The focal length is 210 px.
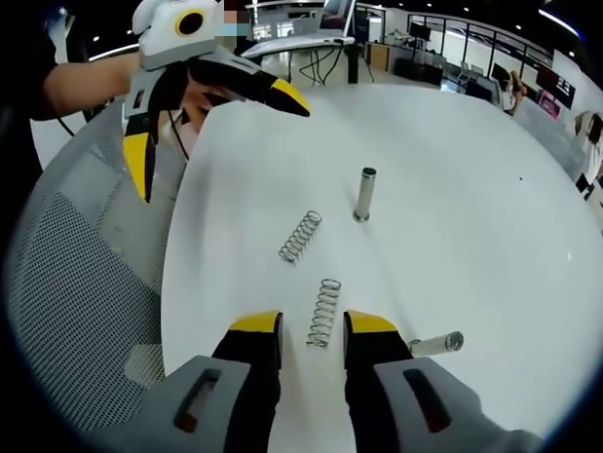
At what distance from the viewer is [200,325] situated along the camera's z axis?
0.142m

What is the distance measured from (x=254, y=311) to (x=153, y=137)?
149 mm

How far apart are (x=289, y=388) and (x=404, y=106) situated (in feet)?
1.762

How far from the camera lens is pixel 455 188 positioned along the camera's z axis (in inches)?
8.32

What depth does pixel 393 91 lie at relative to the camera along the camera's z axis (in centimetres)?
45.6

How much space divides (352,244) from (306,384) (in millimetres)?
122

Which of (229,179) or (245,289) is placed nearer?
(245,289)

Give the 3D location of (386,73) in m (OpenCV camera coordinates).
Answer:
(1.944, -3.538, 3.511)

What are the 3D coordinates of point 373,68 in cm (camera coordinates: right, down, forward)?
(173.8, -384.7, 372.2)

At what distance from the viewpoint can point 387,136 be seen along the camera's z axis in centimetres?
28.8

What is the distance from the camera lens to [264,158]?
27.1 centimetres

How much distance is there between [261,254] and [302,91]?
0.478 meters

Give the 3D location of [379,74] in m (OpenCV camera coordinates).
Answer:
(1.697, -3.340, 3.396)

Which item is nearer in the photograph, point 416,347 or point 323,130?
point 416,347

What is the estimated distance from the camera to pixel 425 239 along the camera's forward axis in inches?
6.83

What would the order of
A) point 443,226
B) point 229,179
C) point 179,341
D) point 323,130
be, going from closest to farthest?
point 179,341
point 443,226
point 229,179
point 323,130

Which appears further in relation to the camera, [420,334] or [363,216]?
[363,216]

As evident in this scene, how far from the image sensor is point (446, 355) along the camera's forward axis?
107 millimetres

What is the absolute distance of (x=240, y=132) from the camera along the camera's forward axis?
33.3 cm

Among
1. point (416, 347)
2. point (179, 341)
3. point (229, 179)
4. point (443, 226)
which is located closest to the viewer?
point (416, 347)

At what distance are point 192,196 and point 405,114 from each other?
0.425 metres

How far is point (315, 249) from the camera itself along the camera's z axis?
179 millimetres

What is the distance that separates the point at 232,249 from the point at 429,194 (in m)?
0.224
